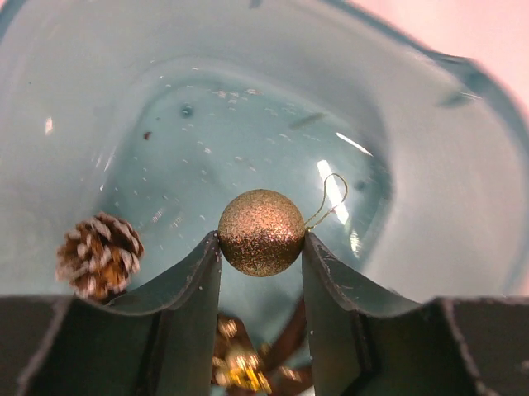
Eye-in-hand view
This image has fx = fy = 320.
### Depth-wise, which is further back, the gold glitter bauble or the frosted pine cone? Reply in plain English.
The frosted pine cone is deeper.

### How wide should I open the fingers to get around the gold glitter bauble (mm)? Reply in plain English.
Approximately 36 millimeters.

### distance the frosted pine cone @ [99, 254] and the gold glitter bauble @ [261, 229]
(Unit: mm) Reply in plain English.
The distance is about 97 millimeters.

